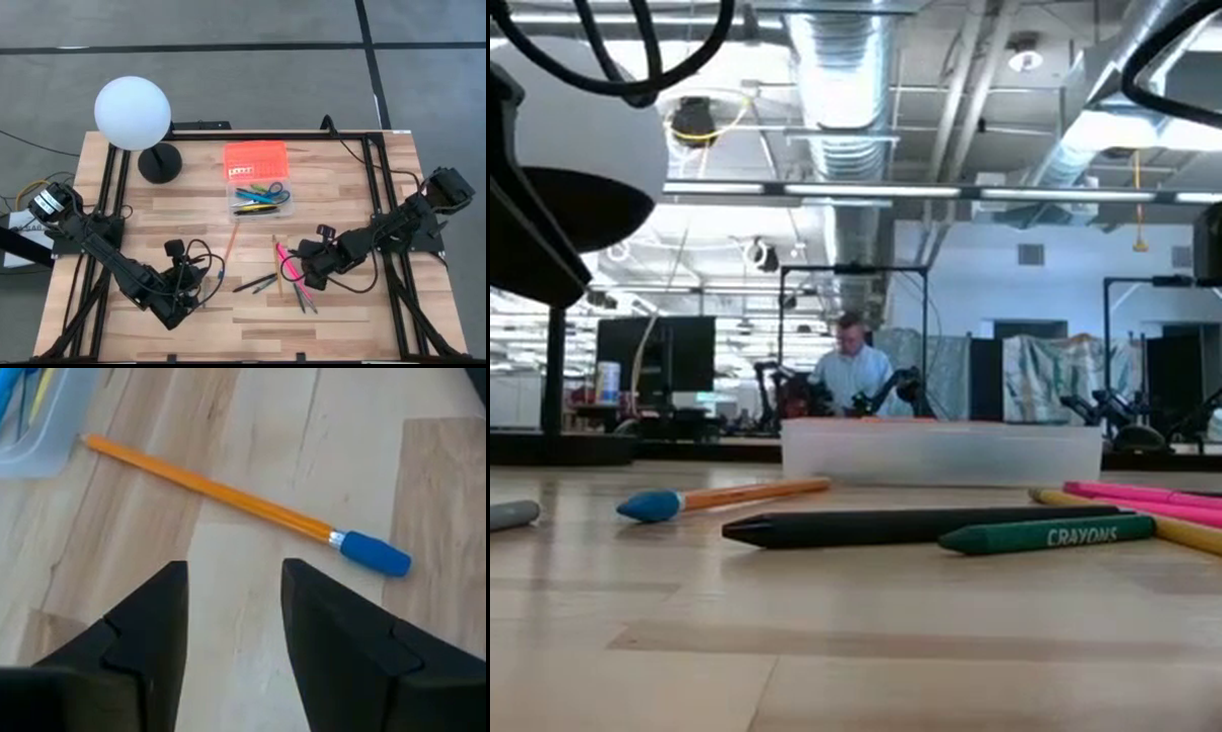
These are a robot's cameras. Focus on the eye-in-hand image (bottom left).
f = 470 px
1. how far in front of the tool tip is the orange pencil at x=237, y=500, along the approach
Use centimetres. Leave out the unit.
11
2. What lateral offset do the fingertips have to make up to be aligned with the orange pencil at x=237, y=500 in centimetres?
1 right
